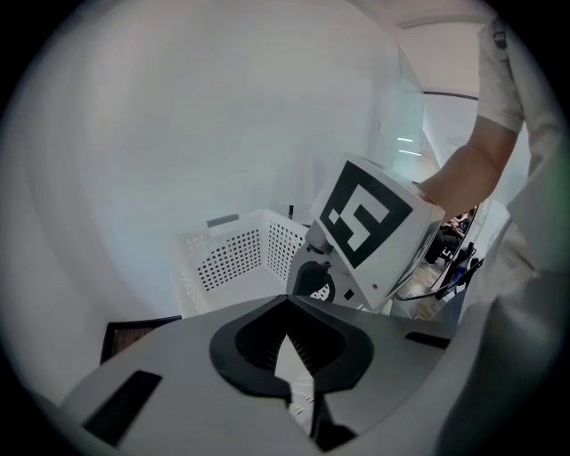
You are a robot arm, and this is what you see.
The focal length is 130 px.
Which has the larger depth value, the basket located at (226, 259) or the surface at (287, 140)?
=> the surface at (287, 140)
